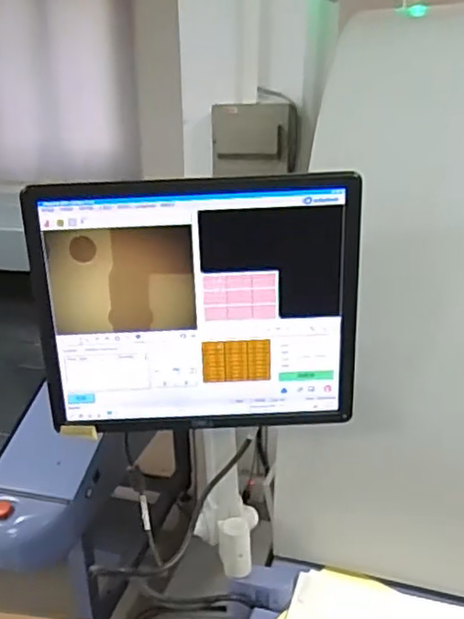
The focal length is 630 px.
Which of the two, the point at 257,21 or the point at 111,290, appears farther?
the point at 257,21

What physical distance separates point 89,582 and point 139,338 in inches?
51.54

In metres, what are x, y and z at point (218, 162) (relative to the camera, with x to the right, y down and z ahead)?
(-0.035, -0.376, 1.641)

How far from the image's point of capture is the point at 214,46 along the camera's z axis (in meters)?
1.641

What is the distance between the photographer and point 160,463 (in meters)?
2.472

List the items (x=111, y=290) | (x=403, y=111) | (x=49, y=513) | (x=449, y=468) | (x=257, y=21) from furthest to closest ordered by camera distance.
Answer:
(x=257, y=21) > (x=49, y=513) > (x=403, y=111) > (x=449, y=468) > (x=111, y=290)

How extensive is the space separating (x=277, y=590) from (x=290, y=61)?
1261 mm

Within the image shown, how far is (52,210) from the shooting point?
69.4cm

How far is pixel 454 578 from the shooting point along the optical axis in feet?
2.872

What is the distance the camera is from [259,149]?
1.595 m

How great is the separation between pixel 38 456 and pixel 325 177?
100.4 centimetres

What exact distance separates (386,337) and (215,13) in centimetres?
107.9

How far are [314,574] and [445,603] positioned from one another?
0.185 metres

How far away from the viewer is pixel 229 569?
2.879ft

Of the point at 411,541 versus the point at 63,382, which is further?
the point at 411,541

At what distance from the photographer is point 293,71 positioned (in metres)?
1.619

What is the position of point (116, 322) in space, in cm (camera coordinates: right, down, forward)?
(-13.7, 1.5, 73.9)

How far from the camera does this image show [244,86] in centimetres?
165.2

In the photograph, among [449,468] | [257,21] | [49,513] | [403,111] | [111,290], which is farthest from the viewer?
[257,21]

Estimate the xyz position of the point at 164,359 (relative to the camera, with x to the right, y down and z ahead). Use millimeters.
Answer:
(-81, 61, 751)

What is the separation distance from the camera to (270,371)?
2.499 feet

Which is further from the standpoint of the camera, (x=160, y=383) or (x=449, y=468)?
(x=449, y=468)

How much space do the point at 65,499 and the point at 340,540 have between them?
0.648 metres
